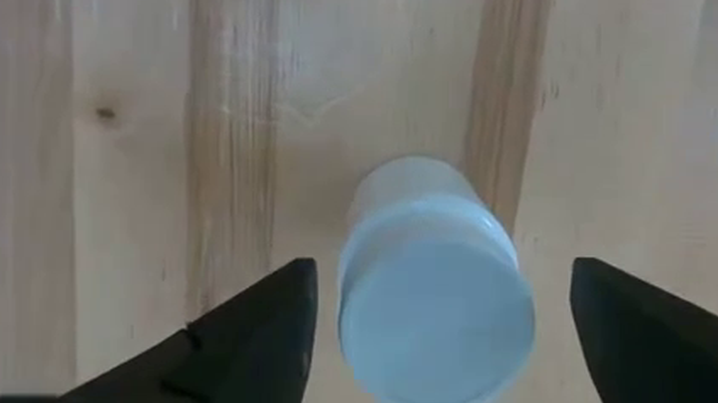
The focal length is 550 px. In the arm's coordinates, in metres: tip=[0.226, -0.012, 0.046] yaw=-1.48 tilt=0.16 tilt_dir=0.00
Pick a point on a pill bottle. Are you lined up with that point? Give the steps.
Pill bottle: pixel (432, 305)
Going straight down, the gripper lands at: (456, 289)
Offset right in the picture ≈ -0.006 m
Offset up in the picture ≈ 0.003 m
Picture right, in the arm's axes = (cos(yaw), sin(yaw)) = (cos(-1.48), sin(-1.48)) = (0.091, -0.996)
Picture up, in the arm's axes = (-sin(yaw), cos(yaw)) = (0.996, 0.091)
Move = offset right × picture right + offset up × picture up = -0.006 × (0.091, -0.996) + 0.003 × (0.996, 0.091) = (0.002, 0.006) m
New position = tip + move = (0.226, -0.012) + (0.002, 0.006) = (0.228, -0.006) m
Distance to move = √(0.002² + 0.006²) = 0.006 m
Lined up (within 0.02 m)? 0.006 < 0.02, so yes
